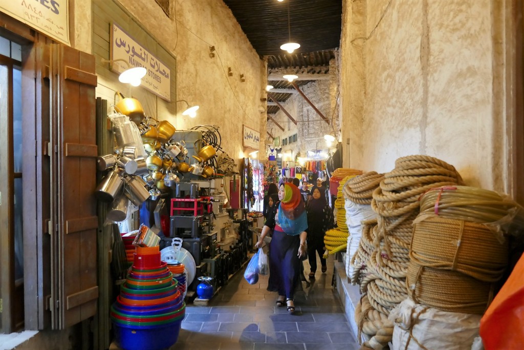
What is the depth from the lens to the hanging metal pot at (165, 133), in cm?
421.9
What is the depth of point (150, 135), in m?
3.975
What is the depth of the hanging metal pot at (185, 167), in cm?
474.6
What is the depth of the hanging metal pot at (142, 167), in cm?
318.2
